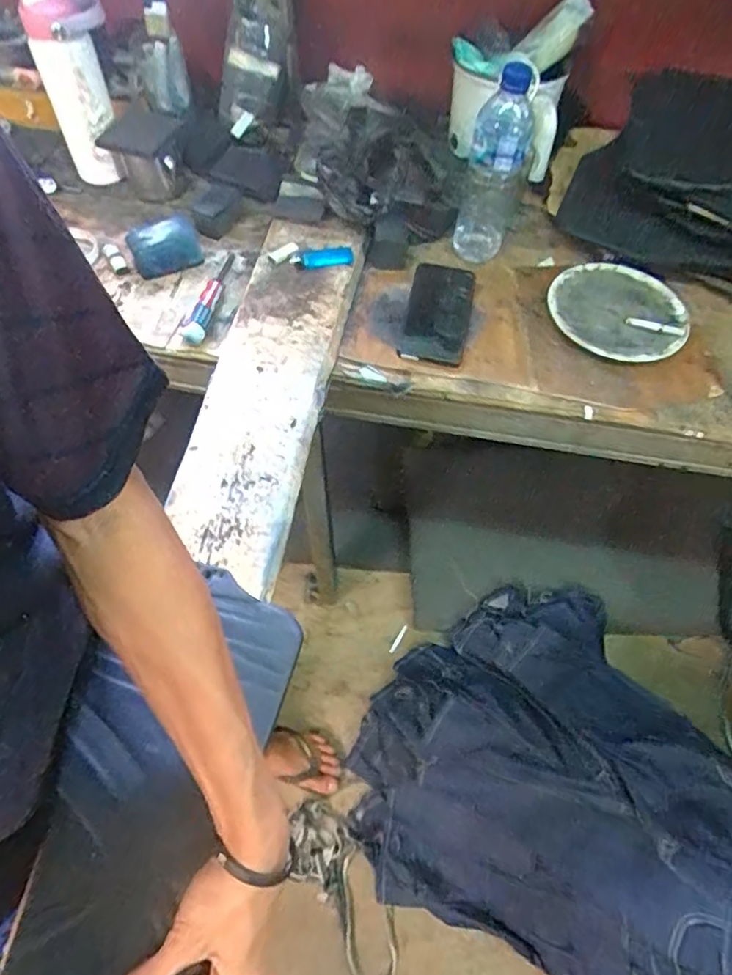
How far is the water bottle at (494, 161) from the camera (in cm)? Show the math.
Endpoints: (519, 58), (478, 264)
Physical span ≈ 25.4 cm
Span in pixels = √((519 − 478)² + (264 − 58)²) = 210 px
Focal length ≈ 580 px
Distance from the camera = focal length × physical span ÷ span in pixels = 580 × 25.4 ÷ 210 = 70.2 cm
